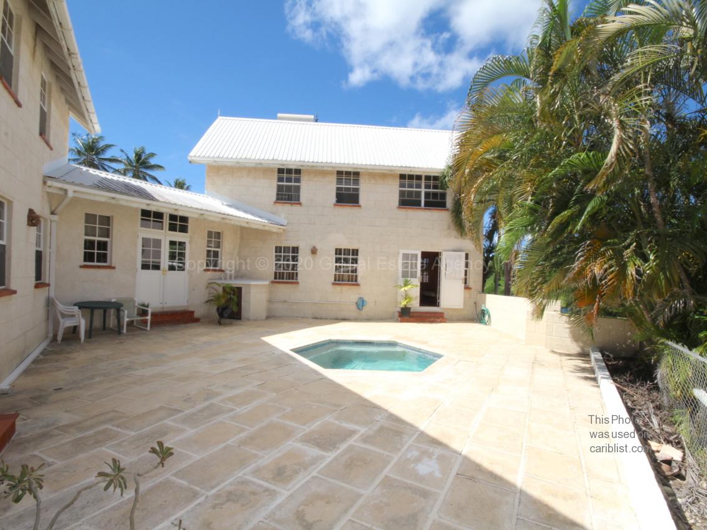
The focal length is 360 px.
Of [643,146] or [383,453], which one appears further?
[643,146]

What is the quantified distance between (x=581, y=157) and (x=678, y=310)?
2450mm

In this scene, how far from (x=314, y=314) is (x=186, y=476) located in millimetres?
9450

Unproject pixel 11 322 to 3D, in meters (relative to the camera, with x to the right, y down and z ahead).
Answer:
(-4.66, 0.79, 4.84)

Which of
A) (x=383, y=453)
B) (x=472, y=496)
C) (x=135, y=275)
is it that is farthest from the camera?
(x=135, y=275)

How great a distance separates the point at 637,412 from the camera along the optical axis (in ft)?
15.0

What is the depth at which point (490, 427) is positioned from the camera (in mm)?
3804

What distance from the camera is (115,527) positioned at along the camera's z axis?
2.12m

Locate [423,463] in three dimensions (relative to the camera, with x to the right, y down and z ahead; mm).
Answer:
(578, 1653, 3011)

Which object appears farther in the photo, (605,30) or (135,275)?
(135,275)

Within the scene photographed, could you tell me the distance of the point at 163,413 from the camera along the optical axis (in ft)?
12.5

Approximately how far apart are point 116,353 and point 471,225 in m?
8.95

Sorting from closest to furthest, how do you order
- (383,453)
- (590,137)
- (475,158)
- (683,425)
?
1. (383,453)
2. (683,425)
3. (590,137)
4. (475,158)

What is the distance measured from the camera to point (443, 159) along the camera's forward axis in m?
12.9

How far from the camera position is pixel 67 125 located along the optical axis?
27.5 feet

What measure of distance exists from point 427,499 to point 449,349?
531cm

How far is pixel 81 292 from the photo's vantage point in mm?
7949

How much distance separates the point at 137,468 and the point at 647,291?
5.67m

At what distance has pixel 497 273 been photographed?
13.6 m

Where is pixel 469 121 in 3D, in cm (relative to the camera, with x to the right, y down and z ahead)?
(207, -256, 644)

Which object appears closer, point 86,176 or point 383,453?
point 383,453

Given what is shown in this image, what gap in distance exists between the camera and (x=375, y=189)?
12323mm

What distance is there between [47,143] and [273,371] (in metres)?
6.03
